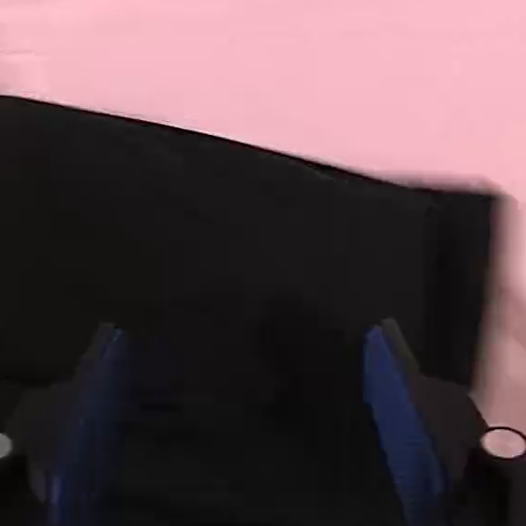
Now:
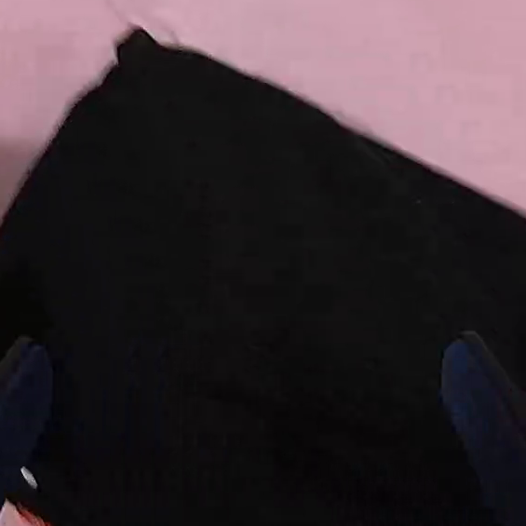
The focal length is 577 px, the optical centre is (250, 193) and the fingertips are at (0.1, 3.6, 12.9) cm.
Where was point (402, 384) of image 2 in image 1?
[258, 360]
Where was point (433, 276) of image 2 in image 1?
[260, 248]
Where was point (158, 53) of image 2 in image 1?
out of view
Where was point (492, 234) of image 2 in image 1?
[312, 194]
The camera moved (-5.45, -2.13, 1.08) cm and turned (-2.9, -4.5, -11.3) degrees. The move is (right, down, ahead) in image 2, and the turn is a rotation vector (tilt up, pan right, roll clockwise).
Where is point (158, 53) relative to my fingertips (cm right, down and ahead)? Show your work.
Same point in image 1: out of view, so can't triangulate
Depth ≈ 29.6 cm
Right of the camera ≈ -4.8 cm
Down from the camera ≈ -7.4 cm
From the fingertips = (right, down, depth) - fingertips = (-4.8, -7.4, 29.6) - (0.1, 3.6, 12.9) = (-4.9, -11.0, 16.7) cm
Between the fingers? no
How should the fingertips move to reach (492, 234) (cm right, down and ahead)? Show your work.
Same point in image 1: (312, 194)
Lens distortion: too large to triangulate
Depth ≈ 21.8 cm
Right of the camera ≈ 9.8 cm
Down from the camera ≈ 1.7 cm
From the fingertips = (right, down, depth) - fingertips = (9.8, 1.7, 21.8) - (0.1, 3.6, 12.9) = (9.7, -1.9, 8.9) cm
Between the fingers? no
